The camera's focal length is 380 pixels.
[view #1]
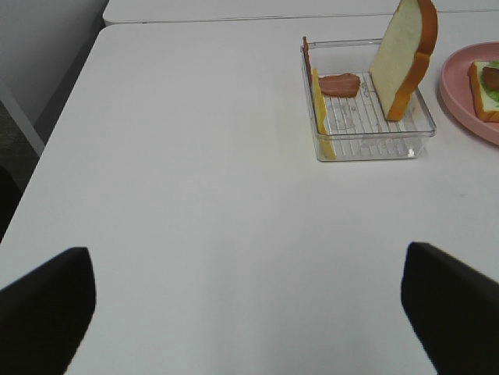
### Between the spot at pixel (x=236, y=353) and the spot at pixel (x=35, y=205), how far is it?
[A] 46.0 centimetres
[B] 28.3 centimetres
[B]

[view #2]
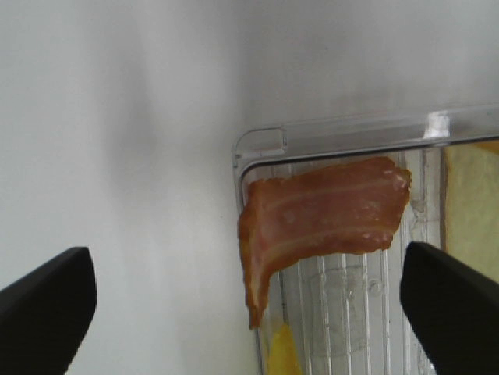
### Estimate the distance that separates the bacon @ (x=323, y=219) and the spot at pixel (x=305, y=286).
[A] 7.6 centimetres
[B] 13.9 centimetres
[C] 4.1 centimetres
[C]

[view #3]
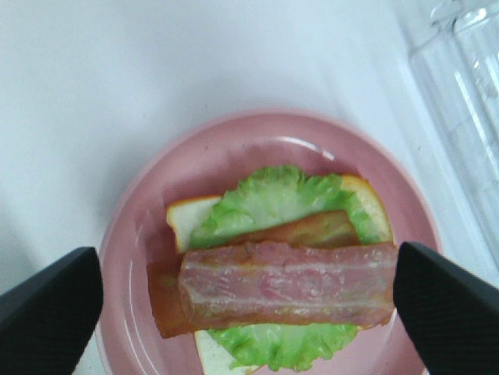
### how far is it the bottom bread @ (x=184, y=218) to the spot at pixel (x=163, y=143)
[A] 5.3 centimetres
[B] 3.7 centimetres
[A]

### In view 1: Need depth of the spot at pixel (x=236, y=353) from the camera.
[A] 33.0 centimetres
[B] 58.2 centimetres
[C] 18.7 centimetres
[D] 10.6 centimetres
[A]

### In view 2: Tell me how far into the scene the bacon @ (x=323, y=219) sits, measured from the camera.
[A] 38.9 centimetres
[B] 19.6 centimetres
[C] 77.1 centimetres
[B]

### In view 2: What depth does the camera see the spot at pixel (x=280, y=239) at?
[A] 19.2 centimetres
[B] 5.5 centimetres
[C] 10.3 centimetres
[A]

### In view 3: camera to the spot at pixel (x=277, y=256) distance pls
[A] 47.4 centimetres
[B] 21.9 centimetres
[B]

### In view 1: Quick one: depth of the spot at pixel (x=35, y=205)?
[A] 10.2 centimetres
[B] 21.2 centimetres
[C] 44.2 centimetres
[C]

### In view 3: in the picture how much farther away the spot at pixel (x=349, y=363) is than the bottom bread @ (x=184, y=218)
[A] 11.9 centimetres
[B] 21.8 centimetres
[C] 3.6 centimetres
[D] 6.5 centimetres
[C]

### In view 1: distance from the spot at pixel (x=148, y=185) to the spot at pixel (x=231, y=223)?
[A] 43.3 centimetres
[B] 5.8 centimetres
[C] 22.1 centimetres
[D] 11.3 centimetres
[D]

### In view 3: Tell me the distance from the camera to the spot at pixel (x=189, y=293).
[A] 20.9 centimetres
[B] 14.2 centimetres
[A]

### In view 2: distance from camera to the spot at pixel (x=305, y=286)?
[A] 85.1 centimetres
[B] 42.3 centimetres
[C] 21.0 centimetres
[C]

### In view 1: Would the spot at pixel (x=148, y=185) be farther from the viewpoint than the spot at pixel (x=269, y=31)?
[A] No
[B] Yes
[A]

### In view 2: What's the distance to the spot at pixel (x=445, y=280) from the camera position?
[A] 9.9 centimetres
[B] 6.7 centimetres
[A]

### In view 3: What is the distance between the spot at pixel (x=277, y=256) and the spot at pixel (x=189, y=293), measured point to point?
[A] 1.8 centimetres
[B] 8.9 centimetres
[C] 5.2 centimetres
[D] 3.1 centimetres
[C]

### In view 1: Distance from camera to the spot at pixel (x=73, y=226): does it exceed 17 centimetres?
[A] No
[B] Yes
[B]

